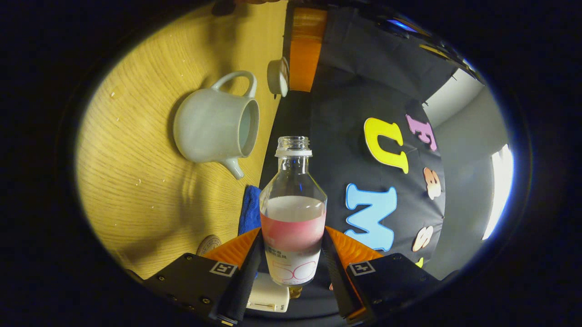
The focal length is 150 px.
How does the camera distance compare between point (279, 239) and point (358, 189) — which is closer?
point (279, 239)

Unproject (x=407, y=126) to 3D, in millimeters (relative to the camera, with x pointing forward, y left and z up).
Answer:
(673, -730, 296)

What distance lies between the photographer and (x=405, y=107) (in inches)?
25.36

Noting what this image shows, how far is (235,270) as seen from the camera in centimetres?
5.9

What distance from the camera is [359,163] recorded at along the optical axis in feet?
1.889

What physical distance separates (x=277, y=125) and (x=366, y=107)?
49.9 centimetres

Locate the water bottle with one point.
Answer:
(293,217)

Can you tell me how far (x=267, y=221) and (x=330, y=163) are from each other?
0.503 m

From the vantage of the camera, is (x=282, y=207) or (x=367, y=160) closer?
(x=282, y=207)

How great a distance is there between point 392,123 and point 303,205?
86.5 centimetres

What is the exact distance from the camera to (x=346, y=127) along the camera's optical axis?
25.45 inches

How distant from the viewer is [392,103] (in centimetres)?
64.8

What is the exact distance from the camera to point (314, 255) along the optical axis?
4.19 inches

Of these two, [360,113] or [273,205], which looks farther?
[360,113]

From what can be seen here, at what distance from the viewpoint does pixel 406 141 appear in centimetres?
69.0

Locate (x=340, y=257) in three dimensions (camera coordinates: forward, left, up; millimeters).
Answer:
(81, -34, -73)

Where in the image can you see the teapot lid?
[277, 77]

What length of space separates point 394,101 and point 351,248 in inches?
37.38

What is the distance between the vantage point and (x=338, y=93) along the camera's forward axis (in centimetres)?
63.6
